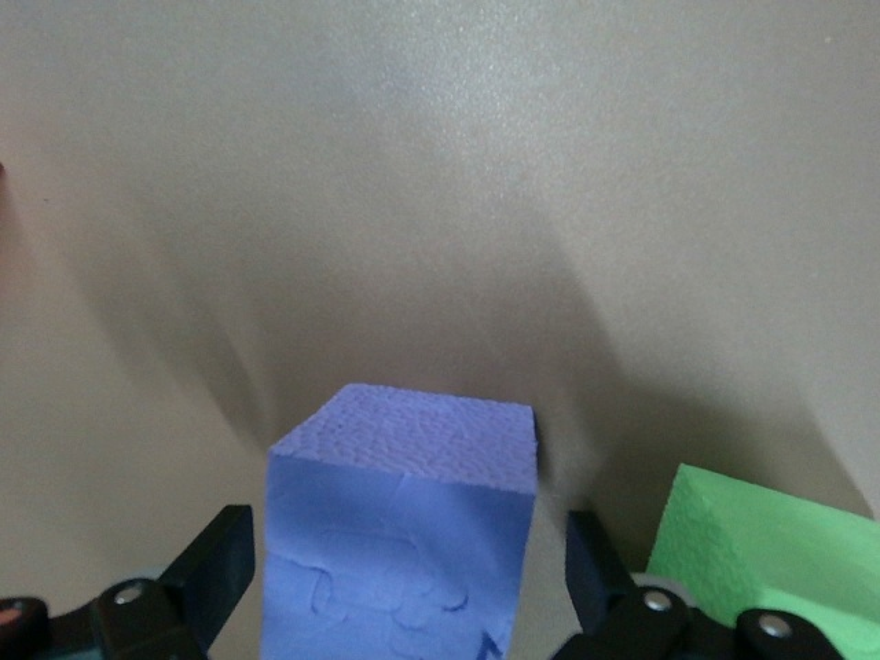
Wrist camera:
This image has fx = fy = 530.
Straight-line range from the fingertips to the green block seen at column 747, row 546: nine centimetres.
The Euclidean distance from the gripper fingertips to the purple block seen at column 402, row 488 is six centimetres.
